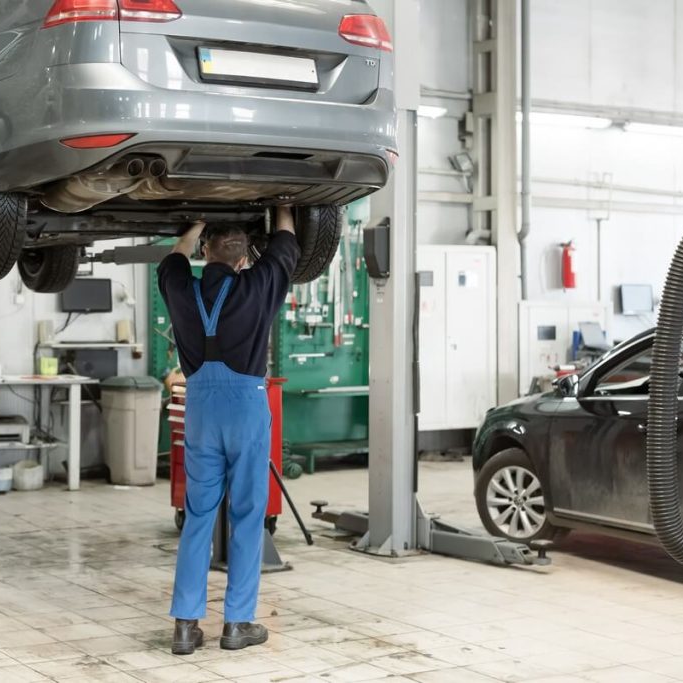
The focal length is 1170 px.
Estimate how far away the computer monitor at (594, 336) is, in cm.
1231.2
